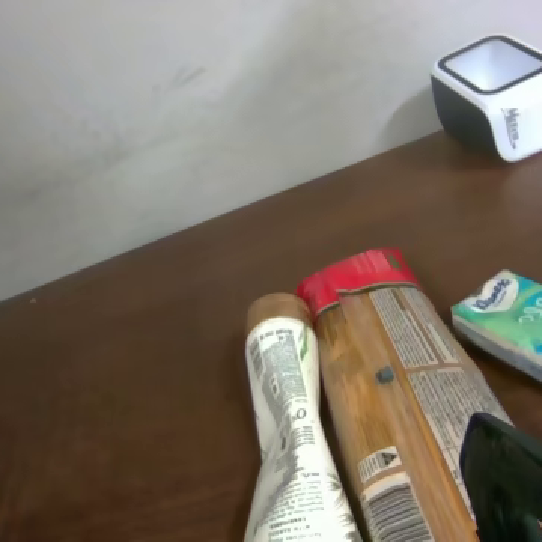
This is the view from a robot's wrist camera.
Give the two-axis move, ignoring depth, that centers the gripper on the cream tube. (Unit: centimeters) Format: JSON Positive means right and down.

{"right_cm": 3.3, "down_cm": 11.6}

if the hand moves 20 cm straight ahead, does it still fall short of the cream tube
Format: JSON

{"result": false}

